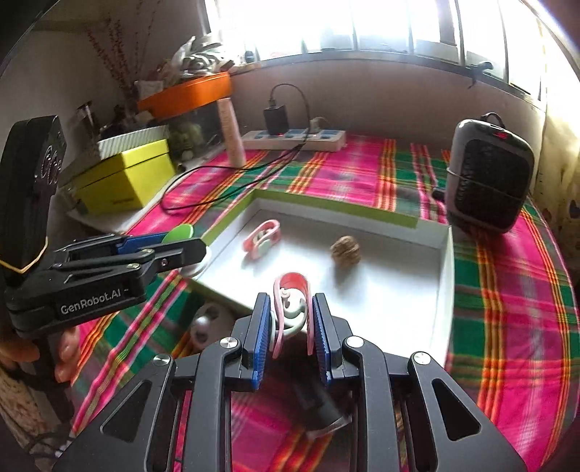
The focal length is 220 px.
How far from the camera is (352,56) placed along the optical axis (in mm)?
387

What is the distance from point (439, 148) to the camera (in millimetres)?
400

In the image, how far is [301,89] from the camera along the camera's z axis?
1.615ft

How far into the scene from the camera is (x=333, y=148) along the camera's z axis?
0.412 metres

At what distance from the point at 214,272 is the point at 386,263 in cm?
18.2

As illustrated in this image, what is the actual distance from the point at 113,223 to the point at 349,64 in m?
0.668

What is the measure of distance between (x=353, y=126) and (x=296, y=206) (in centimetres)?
38.4

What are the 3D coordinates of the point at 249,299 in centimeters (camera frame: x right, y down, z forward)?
(-3.6, 5.3, 20.5)

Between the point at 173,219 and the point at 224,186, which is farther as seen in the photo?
the point at 224,186

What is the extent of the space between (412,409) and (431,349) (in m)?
0.116

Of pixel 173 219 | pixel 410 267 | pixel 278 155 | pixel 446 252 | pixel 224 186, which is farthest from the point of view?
pixel 278 155

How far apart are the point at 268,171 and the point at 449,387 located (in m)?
0.399

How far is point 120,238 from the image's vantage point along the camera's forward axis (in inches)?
5.58

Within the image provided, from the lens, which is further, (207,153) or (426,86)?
(207,153)

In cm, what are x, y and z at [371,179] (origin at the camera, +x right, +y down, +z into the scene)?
(13.1, -10.2, 32.6)

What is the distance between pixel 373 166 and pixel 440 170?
13.5 centimetres

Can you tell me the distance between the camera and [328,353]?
74 millimetres

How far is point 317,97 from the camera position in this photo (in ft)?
1.614

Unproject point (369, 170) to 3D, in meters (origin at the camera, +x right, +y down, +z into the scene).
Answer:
(0.137, -0.123, 0.347)

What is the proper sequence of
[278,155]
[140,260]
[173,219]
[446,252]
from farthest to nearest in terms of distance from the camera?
[278,155]
[173,219]
[446,252]
[140,260]

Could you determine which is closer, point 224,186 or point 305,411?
point 305,411

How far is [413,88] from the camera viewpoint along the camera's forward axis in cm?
37.2

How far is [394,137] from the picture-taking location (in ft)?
1.489
